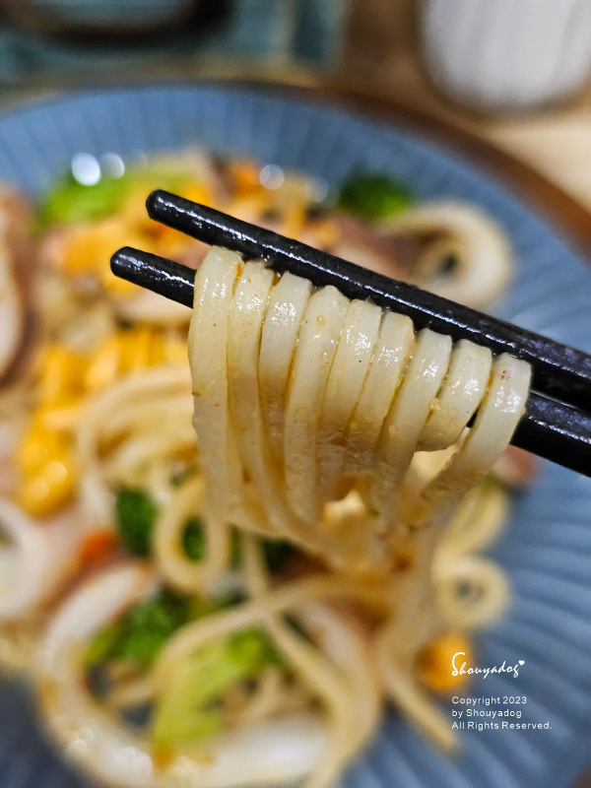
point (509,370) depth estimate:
13.1 cm
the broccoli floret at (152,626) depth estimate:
20.4 cm
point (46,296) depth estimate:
25.0 cm
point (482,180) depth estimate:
26.9 cm
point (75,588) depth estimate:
21.2 cm
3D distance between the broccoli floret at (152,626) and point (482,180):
17.4 cm
